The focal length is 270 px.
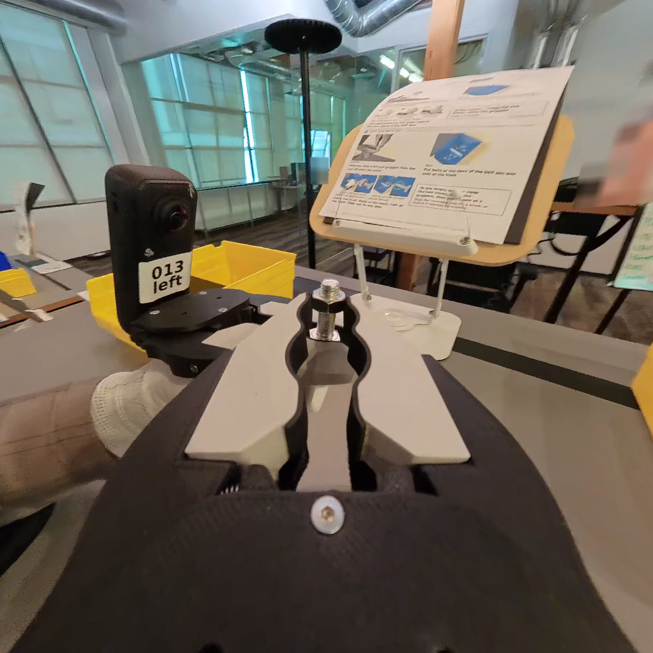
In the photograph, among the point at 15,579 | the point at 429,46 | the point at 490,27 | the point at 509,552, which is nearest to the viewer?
the point at 509,552

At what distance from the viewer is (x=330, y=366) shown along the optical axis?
5.33 inches

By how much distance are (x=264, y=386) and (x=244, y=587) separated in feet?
0.149

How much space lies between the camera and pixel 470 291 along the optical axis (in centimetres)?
182.1

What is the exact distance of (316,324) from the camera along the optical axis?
0.164m

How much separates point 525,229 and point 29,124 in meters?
5.590

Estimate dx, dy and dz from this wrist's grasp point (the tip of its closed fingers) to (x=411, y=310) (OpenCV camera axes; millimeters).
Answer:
(168, -17, 392)

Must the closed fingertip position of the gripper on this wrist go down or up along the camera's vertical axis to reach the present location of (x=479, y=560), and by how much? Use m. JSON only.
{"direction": "down", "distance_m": 0.053}

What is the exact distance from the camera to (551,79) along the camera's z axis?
0.416 metres

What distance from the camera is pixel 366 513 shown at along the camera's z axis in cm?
5.0

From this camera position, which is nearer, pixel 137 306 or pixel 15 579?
pixel 137 306

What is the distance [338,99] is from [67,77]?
12.305 ft

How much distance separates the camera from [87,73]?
3689mm

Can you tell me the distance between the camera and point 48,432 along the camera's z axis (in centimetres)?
19.6

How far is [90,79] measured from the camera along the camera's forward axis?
3728mm

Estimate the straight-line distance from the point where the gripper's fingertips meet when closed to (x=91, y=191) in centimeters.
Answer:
566.0

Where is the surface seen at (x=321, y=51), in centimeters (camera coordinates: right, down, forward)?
(-2.6, -157.3, 156.7)

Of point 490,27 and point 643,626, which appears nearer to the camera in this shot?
point 643,626

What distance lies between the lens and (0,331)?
4.266 feet

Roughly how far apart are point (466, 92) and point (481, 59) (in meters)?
3.660

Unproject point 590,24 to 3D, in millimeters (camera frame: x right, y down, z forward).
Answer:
(2615, -2988, 2712)

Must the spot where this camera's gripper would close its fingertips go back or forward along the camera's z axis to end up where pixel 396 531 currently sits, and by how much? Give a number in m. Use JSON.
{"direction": "back", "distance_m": 0.105}

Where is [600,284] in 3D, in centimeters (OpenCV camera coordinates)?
(339.1, -52.3, 338.7)

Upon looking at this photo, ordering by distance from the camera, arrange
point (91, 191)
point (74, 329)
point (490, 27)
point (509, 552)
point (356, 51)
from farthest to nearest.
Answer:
point (91, 191), point (356, 51), point (490, 27), point (74, 329), point (509, 552)

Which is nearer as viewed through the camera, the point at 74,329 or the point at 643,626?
the point at 643,626

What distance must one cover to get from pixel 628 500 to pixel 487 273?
187.1 cm

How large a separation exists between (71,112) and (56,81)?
31.6 cm
